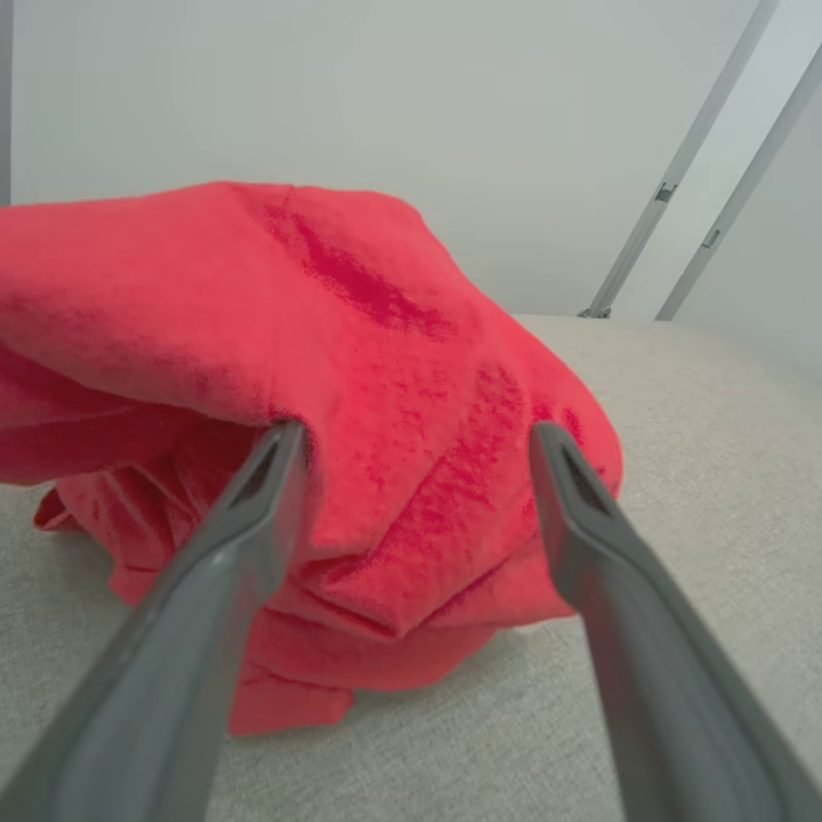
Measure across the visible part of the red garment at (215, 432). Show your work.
True size ~ 14.0 cm
Edges: (114, 569), (391, 197)
Apparent size = sqrt((391 - 114)**2 + (569 - 197)**2) = 464 px
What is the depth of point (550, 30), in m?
0.702
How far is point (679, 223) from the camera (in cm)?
106.0
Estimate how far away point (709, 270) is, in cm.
102.5
